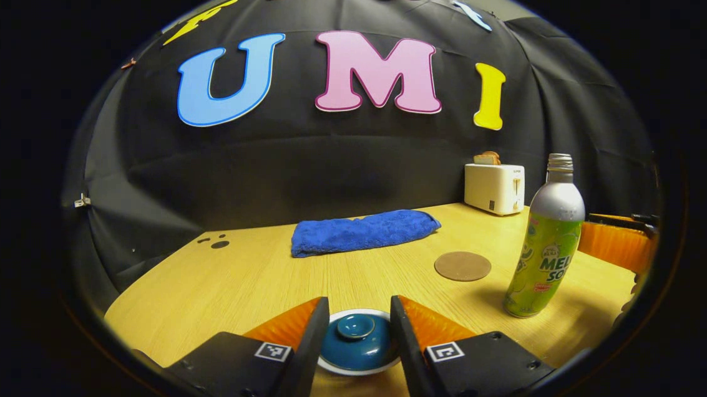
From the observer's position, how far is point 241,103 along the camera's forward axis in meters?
0.397

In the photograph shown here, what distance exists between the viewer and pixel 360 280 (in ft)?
0.893

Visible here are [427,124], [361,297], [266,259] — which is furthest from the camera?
[427,124]

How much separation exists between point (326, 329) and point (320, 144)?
1.558 ft

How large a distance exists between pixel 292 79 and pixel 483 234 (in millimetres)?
637

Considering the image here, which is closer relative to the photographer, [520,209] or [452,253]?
[452,253]

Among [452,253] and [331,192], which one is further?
[331,192]

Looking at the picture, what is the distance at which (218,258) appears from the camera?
356mm

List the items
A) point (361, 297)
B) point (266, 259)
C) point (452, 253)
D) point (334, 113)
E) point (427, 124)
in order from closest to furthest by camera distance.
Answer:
point (361, 297) → point (452, 253) → point (266, 259) → point (334, 113) → point (427, 124)

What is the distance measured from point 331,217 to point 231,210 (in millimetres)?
308

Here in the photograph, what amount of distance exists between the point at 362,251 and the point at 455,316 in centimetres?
23.7

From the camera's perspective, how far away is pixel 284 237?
486mm

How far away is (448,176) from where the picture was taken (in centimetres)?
61.2

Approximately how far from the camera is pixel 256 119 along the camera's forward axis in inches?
17.01

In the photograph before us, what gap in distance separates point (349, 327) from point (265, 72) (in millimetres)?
591

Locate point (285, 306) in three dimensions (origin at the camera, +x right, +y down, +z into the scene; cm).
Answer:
(-9.0, 15.8, 21.2)

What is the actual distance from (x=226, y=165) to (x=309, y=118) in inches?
10.42

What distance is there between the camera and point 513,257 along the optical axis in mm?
258

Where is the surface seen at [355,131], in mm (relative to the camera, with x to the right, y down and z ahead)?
(4, -202, 504)

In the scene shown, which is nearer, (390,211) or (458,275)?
(458,275)

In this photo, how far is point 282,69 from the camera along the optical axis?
0.395m

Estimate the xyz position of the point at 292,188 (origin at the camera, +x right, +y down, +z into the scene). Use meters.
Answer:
(-0.165, -0.032, 0.528)

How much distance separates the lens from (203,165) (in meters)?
0.436
